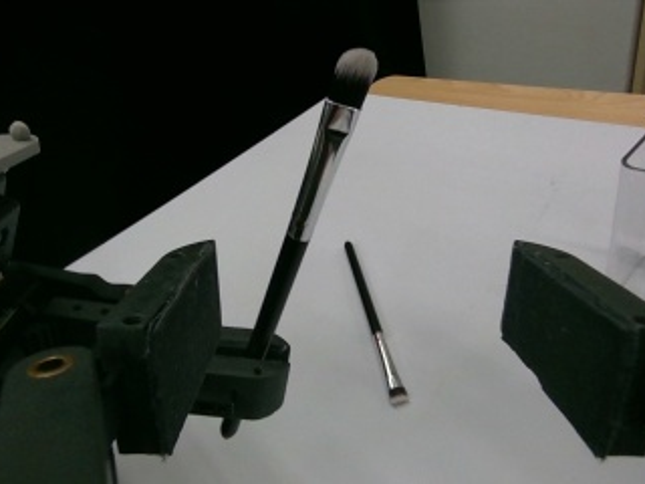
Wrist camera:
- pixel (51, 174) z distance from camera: 103.6 cm
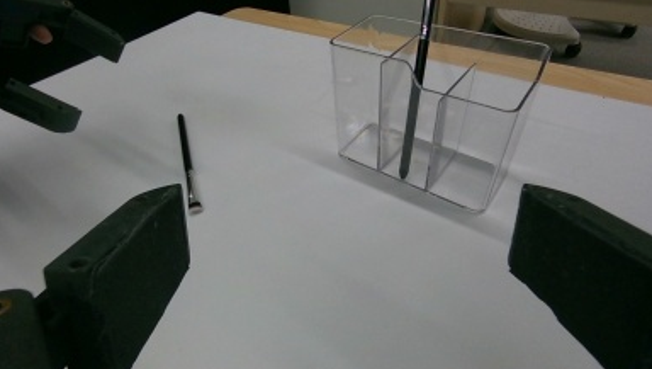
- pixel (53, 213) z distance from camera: 29.6 cm
